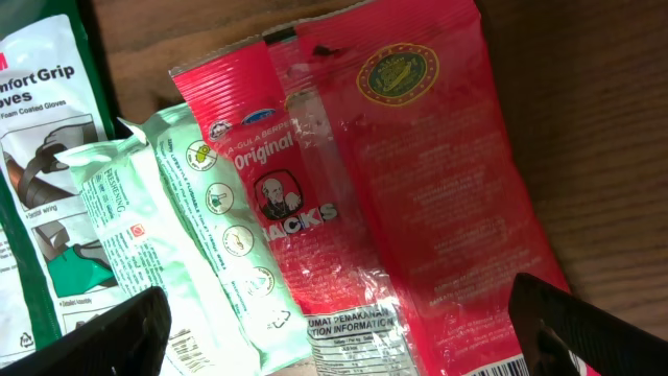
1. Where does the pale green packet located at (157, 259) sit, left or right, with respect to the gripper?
Easy: left.
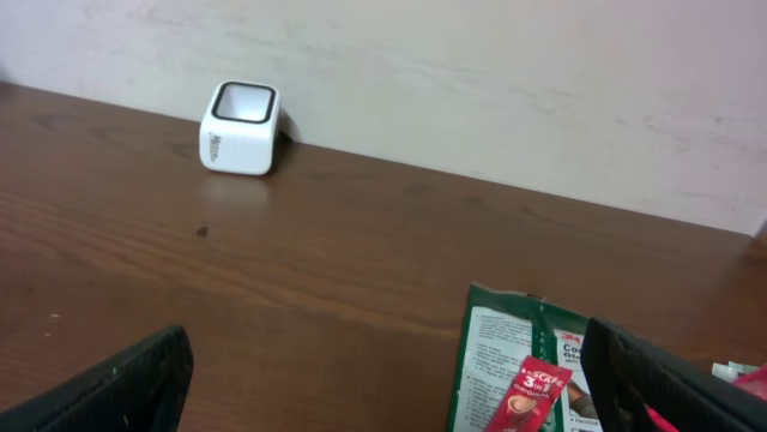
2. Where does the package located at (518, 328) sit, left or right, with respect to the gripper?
Easy: right.
